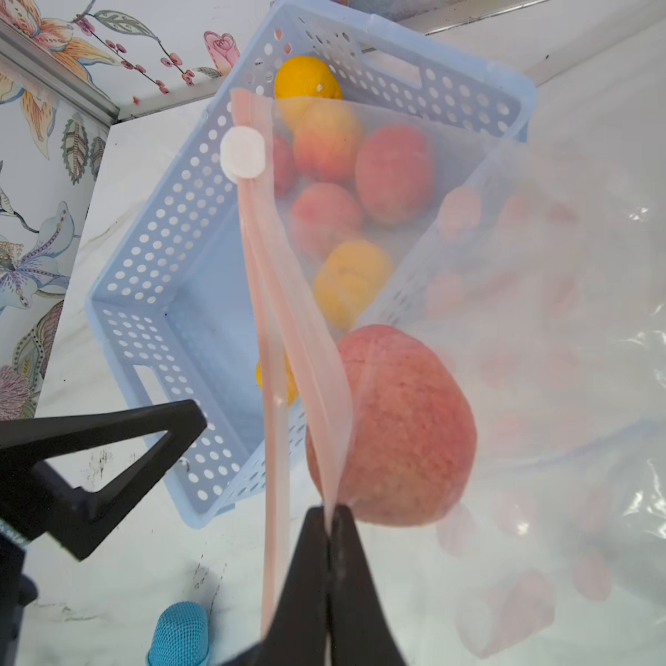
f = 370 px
- How far apart are the jaw tips and the blue basket at [151, 242]? A rough figure will do.
- 14 inches.
- What side-to-side motion aligns the claw with the zip-top bag at [555, 322]? A rough figure will do.
- Right: 6 inches.
- how far ahead along the gripper direction is the zip-top bag at [555, 322]
A rough figure will do.
- 6 inches.
